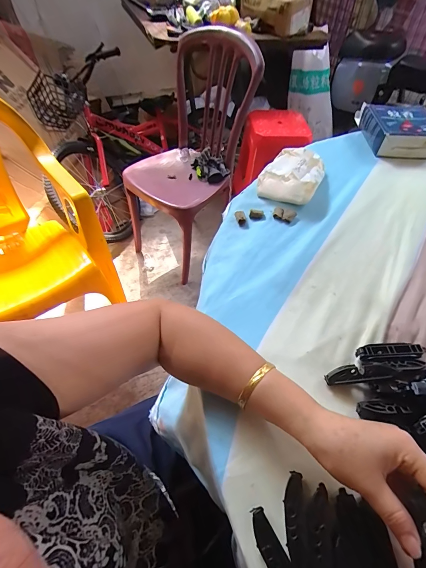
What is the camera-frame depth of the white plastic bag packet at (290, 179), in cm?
55.9
